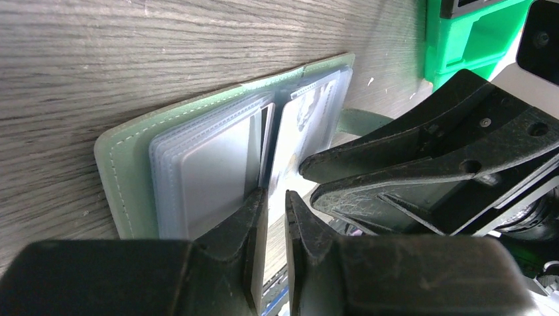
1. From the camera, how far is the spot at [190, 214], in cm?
10.3 cm
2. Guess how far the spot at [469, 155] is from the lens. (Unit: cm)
14.3 cm
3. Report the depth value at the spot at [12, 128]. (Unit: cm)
6.2 cm
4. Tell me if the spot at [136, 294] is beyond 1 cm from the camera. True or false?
true
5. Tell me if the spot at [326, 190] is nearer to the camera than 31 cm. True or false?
true
